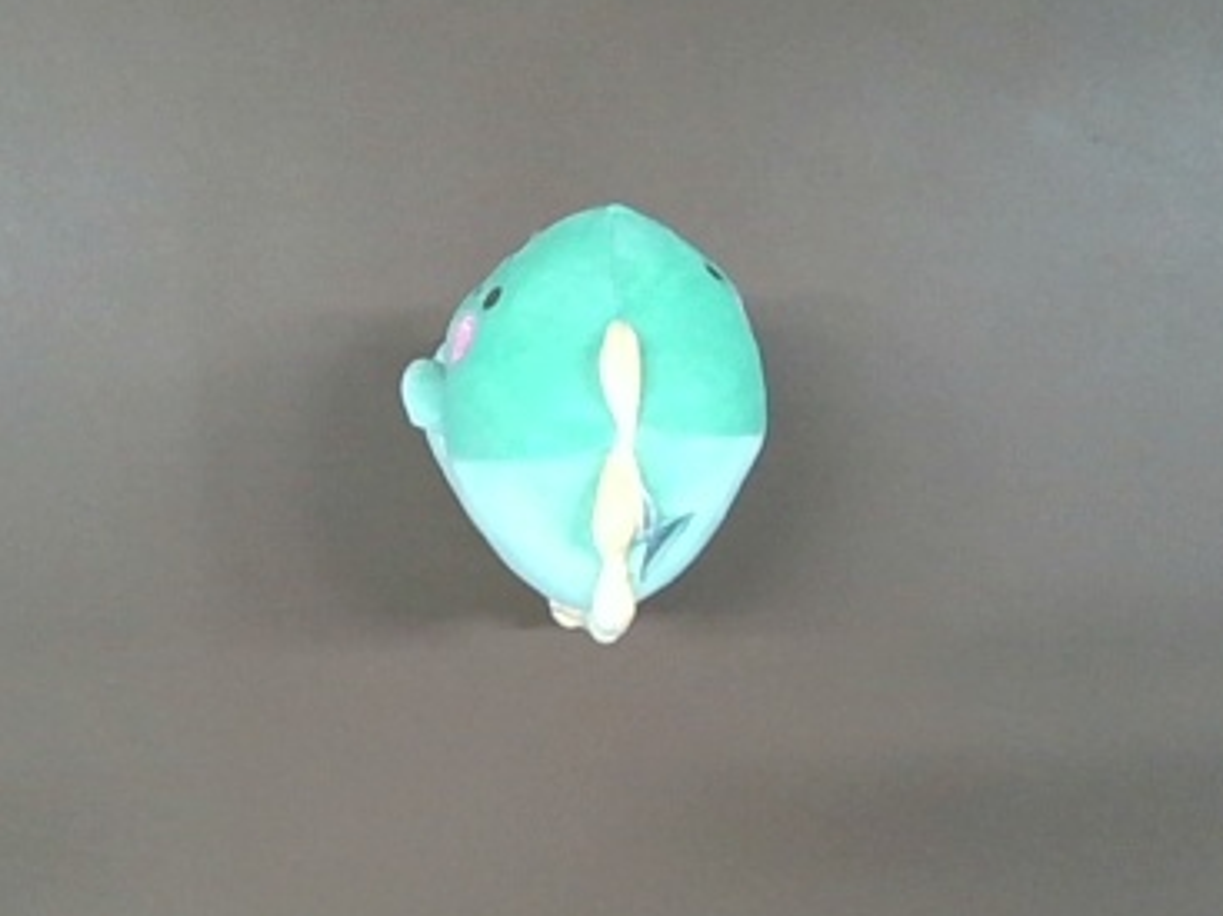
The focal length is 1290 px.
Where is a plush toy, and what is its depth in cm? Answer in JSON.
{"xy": [588, 401], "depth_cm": 37.4}
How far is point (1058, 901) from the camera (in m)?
0.573
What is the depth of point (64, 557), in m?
0.563
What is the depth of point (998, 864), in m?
0.572
